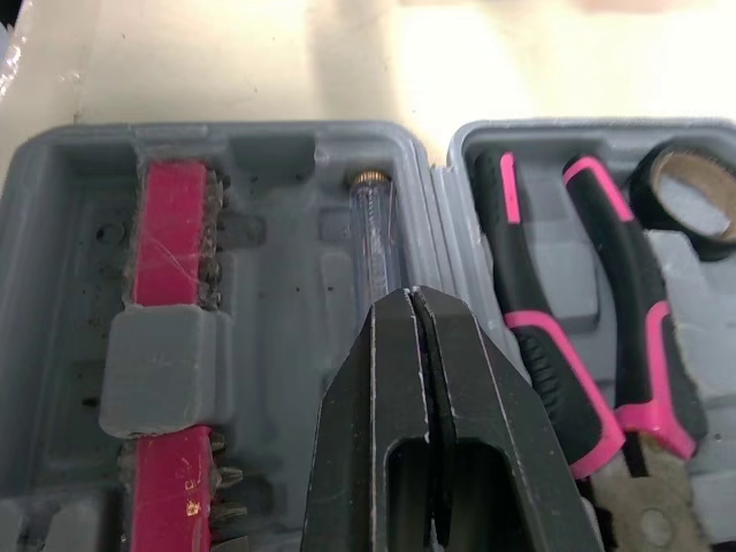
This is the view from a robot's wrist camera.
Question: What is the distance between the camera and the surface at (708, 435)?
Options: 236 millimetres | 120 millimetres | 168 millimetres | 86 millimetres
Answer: 120 millimetres

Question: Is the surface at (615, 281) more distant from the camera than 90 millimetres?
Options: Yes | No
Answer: Yes

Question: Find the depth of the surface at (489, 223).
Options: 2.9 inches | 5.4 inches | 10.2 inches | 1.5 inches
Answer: 5.4 inches

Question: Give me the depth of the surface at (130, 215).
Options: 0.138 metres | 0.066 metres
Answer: 0.138 metres

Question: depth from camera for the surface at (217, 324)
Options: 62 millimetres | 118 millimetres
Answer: 118 millimetres

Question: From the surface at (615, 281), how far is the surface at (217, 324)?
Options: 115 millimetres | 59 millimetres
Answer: 115 millimetres

